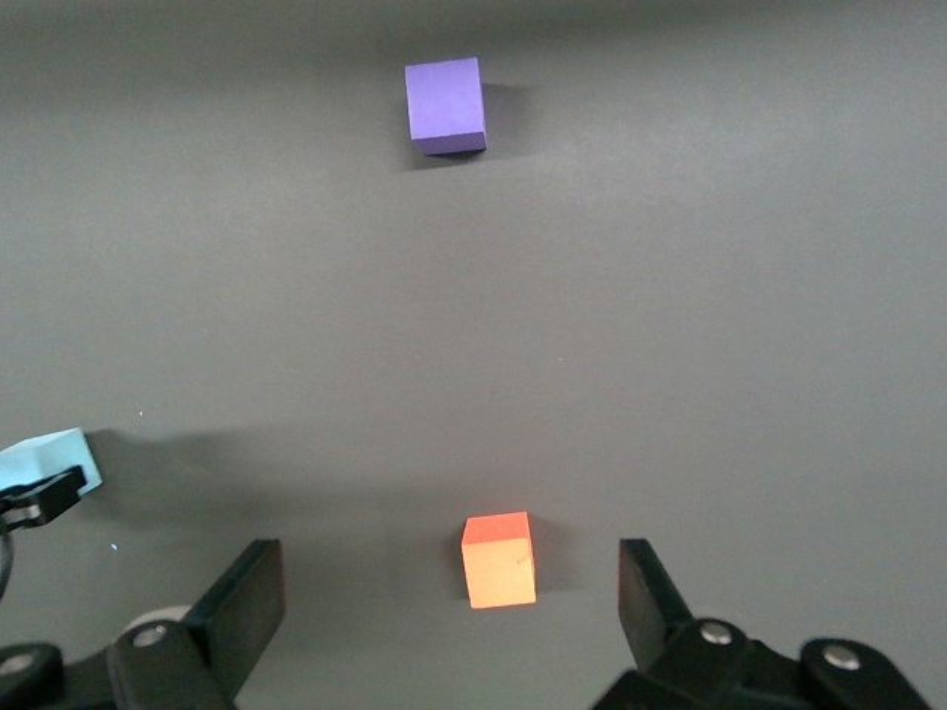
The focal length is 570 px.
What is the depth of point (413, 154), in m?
0.53
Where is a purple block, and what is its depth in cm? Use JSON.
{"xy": [447, 104], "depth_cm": 47.0}
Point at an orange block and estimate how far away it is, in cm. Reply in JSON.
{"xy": [499, 558], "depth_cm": 51.6}
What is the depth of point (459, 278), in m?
0.55
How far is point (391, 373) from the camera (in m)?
0.56
